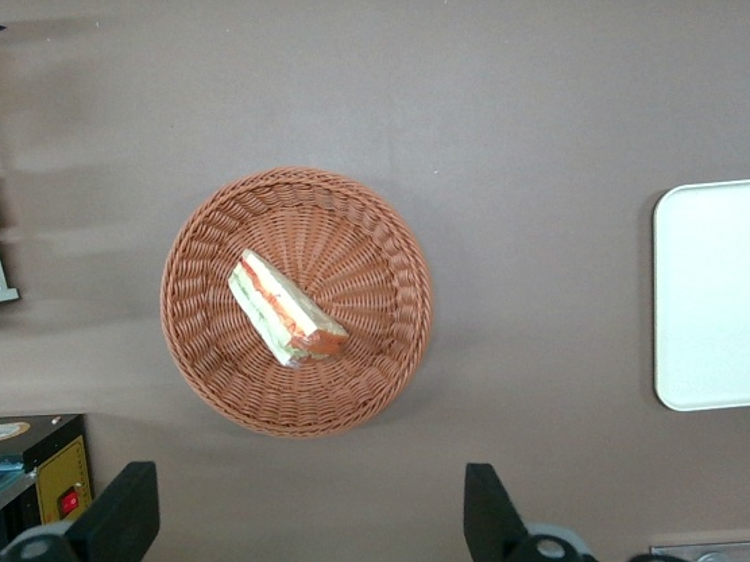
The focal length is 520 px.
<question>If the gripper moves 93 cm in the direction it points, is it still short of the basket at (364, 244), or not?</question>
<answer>No</answer>
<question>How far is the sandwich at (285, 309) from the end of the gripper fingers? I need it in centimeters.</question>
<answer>Around 35.8 cm</answer>
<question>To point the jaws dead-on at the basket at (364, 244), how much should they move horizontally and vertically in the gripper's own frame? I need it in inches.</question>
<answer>Right by 1.0 in and up by 1.8 in</answer>
